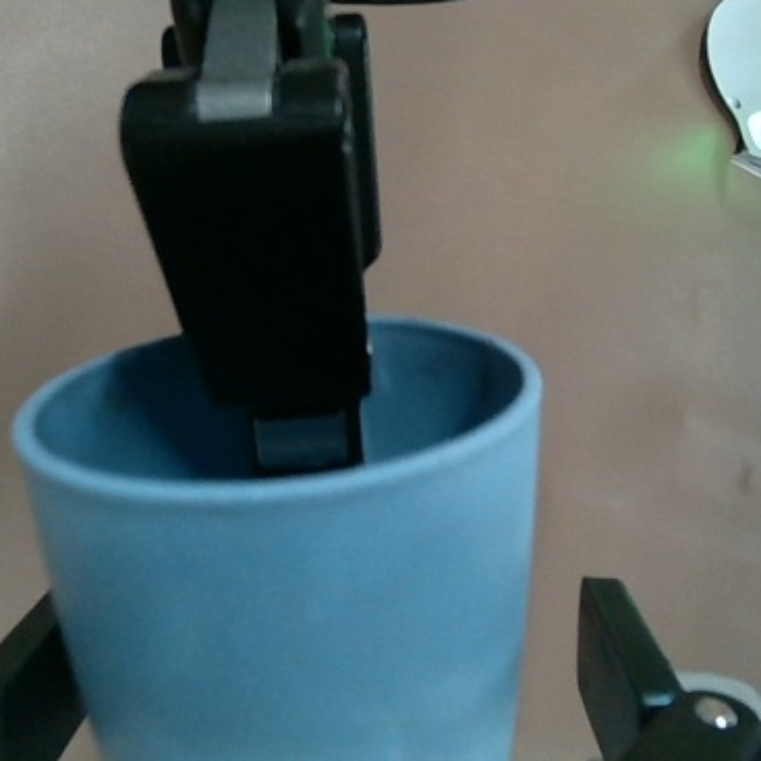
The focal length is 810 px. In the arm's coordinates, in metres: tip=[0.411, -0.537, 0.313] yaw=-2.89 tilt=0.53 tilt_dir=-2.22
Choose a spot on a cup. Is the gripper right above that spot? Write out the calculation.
Cup: pixel (299, 643)
Spot straight below the gripper: (341, 625)
Gap right in the picture ≈ -0.026 m
Gap up in the picture ≈ 0.006 m (measured parallel to the ground, though from here the point appears below the landing spot)
Picture right, in the arm's axes = (cos(yaw), sin(yaw)) = (cos(-2.89), sin(-2.89)) = (-0.969, -0.249)
Picture up, in the arm's axes = (-sin(yaw), cos(yaw)) = (0.249, -0.969)
Move = gap right · picture right + gap up · picture up = -0.026 · (-0.969, -0.249) + 0.006 · (0.249, -0.969) = (0.027, 0.001) m
Goal = tip + move = (0.411, -0.537) + (0.027, 0.001) = (0.438, -0.536) m
Length of the move = √(0.027² + 0.001²) = 0.027 m
Lined up (within 0.02 m)? 0.027 ≥ 0.02, so no
